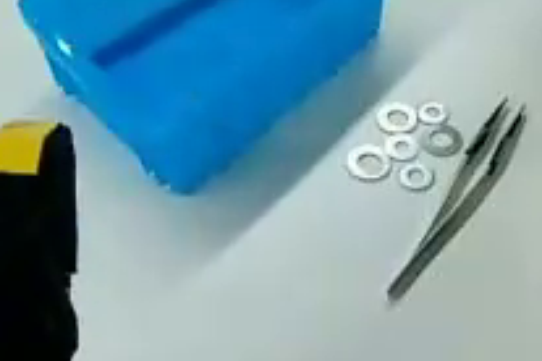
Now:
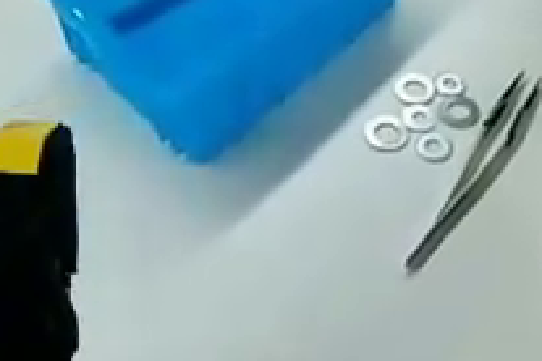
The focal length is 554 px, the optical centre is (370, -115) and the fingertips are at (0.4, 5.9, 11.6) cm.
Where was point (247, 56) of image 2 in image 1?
[229, 88]
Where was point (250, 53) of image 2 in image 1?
[231, 85]
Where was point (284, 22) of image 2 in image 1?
[266, 53]
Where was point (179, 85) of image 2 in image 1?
[162, 118]
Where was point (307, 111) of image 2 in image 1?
[291, 141]
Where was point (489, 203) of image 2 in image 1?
[472, 230]
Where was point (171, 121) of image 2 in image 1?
[155, 154]
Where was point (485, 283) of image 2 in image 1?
[469, 309]
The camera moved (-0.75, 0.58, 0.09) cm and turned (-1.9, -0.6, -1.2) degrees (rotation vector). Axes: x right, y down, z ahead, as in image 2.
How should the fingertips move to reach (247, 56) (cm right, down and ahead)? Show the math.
In image 1: (229, 88)
Lens distortion: too large to triangulate
Estimated depth ≈ 20.1 cm
Right of the camera ≈ -4.7 cm
Down from the camera ≈ 6.5 cm
From the fingertips = (right, down, depth) - fingertips = (-4.7, 6.5, 20.1) - (0.4, 5.9, 11.6) = (-5.1, 0.6, 8.5) cm
Between the fingers? no
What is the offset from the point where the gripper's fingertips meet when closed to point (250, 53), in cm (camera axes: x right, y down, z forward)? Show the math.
In image 1: (231, 85)
Lens distortion: too large to triangulate
Estimated depth ≈ 20.1 cm
Right of the camera ≈ -4.6 cm
Down from the camera ≈ 6.4 cm
From the fingertips = (right, down, depth) - fingertips = (-4.6, 6.4, 20.1) - (0.4, 5.9, 11.6) = (-5.0, 0.5, 8.5) cm
Between the fingers? no
